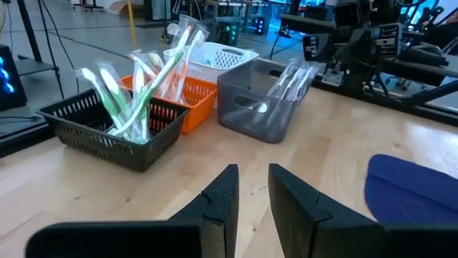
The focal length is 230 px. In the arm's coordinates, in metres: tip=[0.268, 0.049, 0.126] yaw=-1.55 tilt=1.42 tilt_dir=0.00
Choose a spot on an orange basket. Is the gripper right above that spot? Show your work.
Orange basket: pixel (199, 89)
Spot straight below the gripper: below the picture
Offset right in the picture ~ -0.058 m
Offset up in the picture ~ 0.332 m
Picture right, in the arm's axes = (cos(yaw), sin(yaw)) = (cos(-1.55), sin(-1.55)) = (0.021, -1.000)
Picture up, in the arm's axes = (-sin(yaw), cos(yaw)) = (1.000, 0.021)
Move = offset right * picture right + offset up * picture up = -0.058 * (0.021, -1.000) + 0.332 * (1.000, 0.021) = (0.331, 0.065) m
Target = tip + move = (0.268, 0.049) + (0.331, 0.065) = (0.599, 0.114) m
Distance to move = sqrt(0.331**2 + 0.065**2) = 0.337 m
Lined up (within 0.02 m)? 0.337 >= 0.02, so no
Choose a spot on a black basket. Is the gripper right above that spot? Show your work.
Black basket: pixel (74, 110)
Spot straight below the gripper: below the picture
Offset right in the picture ~ -0.220 m
Offset up in the picture ~ 0.212 m
Picture right, in the arm's axes = (cos(yaw), sin(yaw)) = (cos(-1.55), sin(-1.55)) = (0.021, -1.000)
Picture up, in the arm's axes = (-sin(yaw), cos(yaw)) = (1.000, 0.021)
Move = offset right * picture right + offset up * picture up = -0.220 * (0.021, -1.000) + 0.212 * (1.000, 0.021) = (0.207, 0.224) m
Target = tip + move = (0.268, 0.049) + (0.207, 0.224) = (0.475, 0.273) m
Distance to move = sqrt(0.207**2 + 0.224**2) = 0.305 m
Lined up (within 0.02 m)? 0.305 >= 0.02, so no
